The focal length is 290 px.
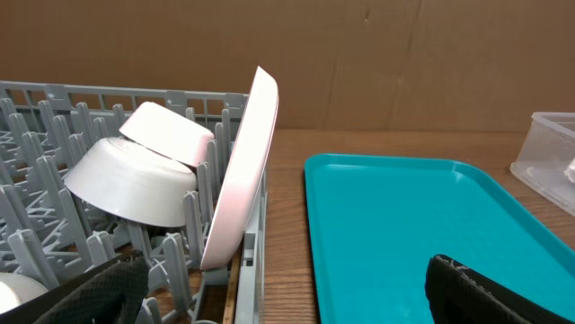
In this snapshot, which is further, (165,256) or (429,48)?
(429,48)

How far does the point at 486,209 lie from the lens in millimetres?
416

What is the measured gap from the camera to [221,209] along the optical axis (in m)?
0.183

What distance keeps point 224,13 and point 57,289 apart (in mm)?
526

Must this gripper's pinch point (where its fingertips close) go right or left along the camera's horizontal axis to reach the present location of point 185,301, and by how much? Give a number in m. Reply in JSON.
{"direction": "left", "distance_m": 0.083}

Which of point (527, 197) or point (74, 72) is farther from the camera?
point (74, 72)

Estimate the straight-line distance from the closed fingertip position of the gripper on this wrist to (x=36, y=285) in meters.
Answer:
0.193

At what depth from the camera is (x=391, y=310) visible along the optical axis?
26.9 cm

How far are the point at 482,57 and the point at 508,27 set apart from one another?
66mm

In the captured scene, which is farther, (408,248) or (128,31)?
(128,31)

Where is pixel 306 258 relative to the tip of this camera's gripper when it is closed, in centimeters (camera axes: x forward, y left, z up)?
(22.2, -2.1, -7.0)

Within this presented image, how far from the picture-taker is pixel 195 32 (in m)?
0.513

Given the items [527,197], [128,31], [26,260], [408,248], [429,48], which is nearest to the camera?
[26,260]

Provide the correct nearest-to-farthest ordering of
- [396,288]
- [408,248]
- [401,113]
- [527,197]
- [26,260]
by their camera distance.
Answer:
[26,260] → [396,288] → [408,248] → [527,197] → [401,113]

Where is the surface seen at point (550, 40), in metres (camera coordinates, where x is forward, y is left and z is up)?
(0.597, -0.540, 0.253)

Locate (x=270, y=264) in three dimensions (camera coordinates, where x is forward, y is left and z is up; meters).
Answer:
(0.306, 0.019, -0.106)

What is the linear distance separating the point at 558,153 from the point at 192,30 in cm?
62.1

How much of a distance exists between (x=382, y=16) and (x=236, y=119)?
32.7 cm

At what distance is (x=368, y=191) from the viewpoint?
17.06 inches

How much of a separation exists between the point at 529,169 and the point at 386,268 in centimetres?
36.6

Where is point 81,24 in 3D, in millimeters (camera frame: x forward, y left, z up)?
(489, 351, 234)

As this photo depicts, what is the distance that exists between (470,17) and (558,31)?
203 millimetres

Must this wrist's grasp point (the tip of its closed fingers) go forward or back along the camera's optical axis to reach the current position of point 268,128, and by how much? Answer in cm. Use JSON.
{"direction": "forward", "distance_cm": 9.6}

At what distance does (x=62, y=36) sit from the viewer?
49.5 cm

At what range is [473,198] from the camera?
43.7cm

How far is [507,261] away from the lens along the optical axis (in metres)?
0.331

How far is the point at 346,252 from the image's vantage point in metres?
0.327
